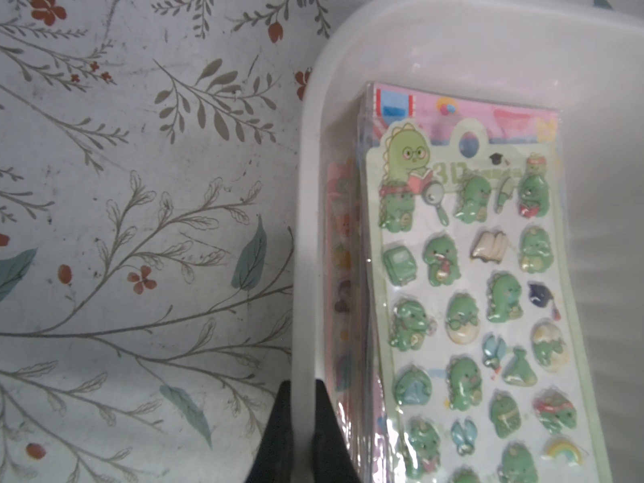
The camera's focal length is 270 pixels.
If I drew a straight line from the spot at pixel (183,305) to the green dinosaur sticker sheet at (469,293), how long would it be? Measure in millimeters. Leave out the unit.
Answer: 126
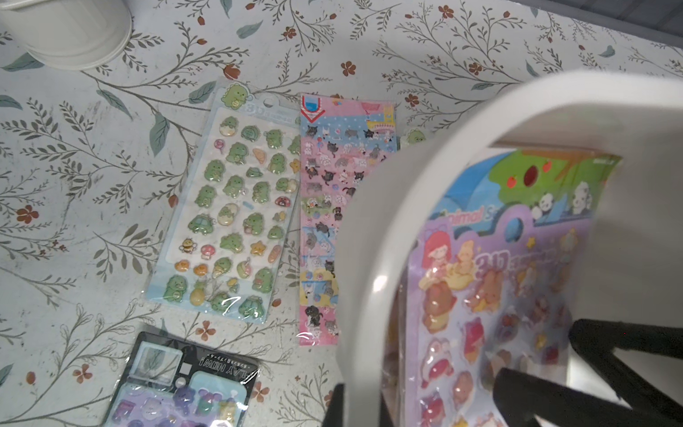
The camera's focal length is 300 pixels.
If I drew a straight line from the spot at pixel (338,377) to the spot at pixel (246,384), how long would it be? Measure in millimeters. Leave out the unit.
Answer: 71
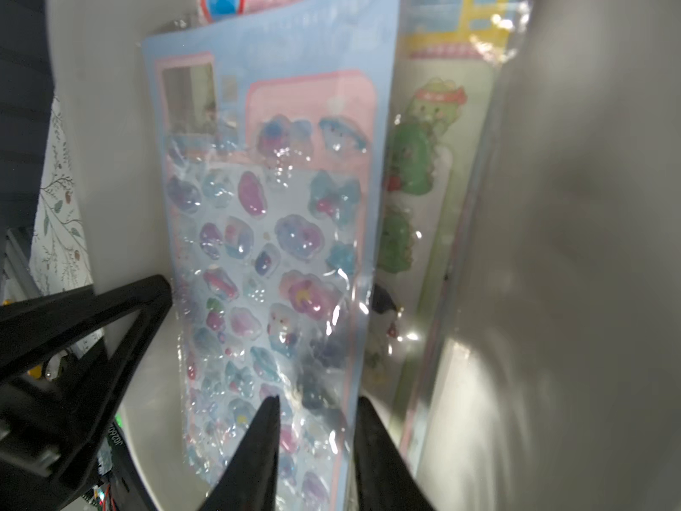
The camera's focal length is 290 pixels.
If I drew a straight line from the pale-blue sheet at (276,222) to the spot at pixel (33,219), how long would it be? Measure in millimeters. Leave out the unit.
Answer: 499
